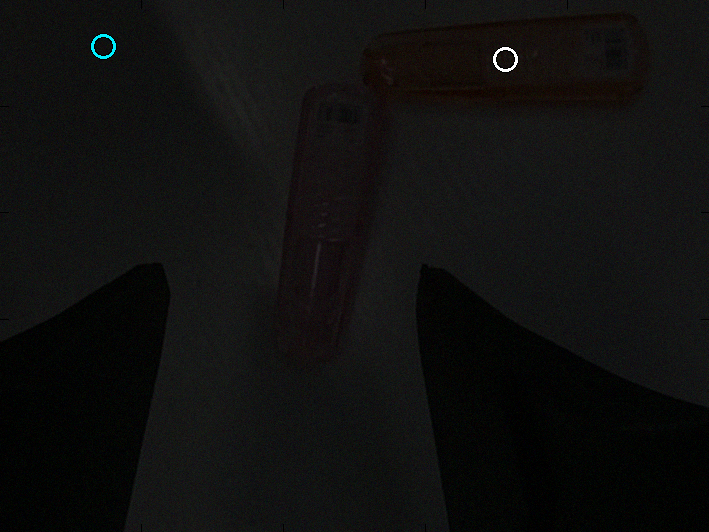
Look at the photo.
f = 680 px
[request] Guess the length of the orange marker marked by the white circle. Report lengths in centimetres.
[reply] 8.6
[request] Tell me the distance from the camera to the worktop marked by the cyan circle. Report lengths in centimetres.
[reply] 23.6
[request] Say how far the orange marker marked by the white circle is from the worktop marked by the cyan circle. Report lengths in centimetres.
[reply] 13.5
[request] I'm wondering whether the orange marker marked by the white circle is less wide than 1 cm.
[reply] No
